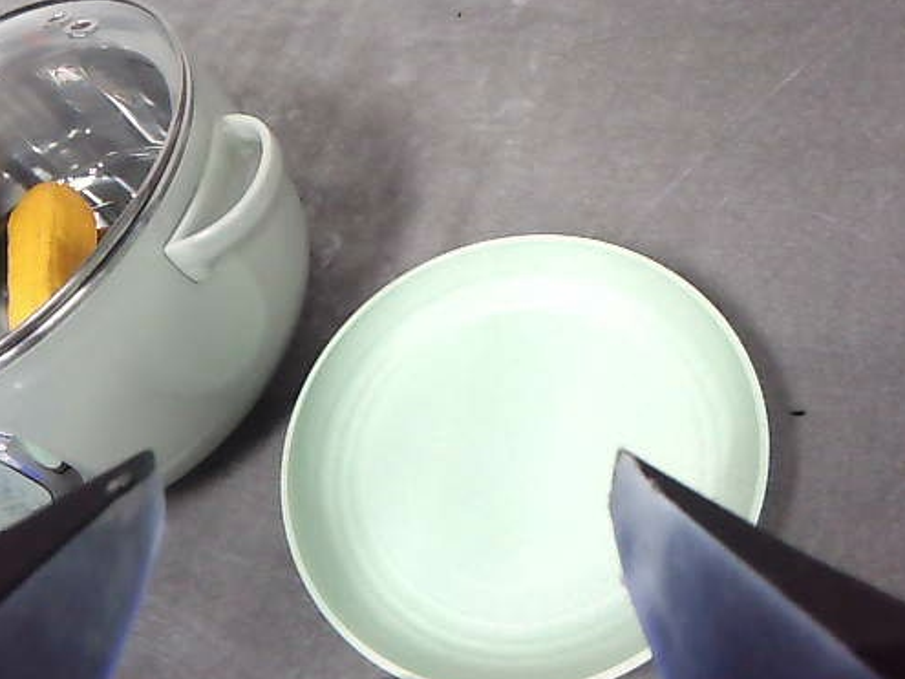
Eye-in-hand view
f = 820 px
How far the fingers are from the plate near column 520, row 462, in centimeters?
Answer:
22.9
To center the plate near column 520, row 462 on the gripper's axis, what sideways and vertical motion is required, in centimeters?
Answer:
right 5.7, then down 11.5
